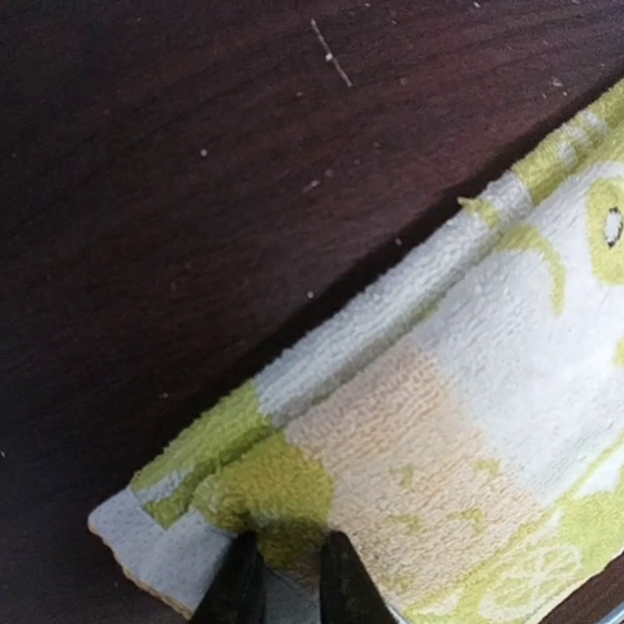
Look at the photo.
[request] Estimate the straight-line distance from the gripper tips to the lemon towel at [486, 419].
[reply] approximately 53 millimetres
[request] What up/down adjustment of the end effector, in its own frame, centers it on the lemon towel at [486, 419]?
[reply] up 33 millimetres
